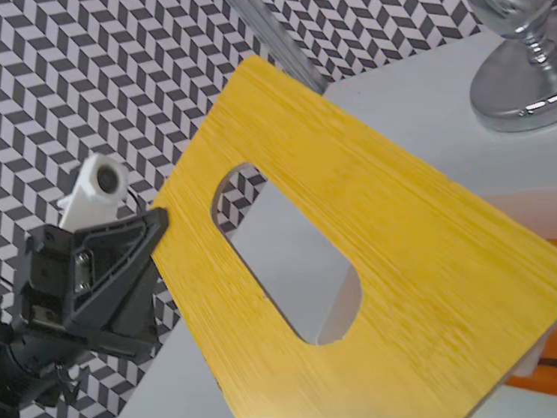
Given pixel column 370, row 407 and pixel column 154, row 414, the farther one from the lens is pixel column 154, row 414.
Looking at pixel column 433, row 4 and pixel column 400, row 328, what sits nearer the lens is pixel column 400, row 328.
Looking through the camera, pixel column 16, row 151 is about 624 mm away.
